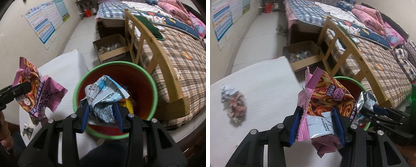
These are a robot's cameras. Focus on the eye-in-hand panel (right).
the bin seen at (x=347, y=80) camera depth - 15 in
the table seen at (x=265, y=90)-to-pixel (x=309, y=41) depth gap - 21 in
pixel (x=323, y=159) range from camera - 8 in
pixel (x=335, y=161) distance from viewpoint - 8 in
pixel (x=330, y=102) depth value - 5 in
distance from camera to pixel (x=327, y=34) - 27 in
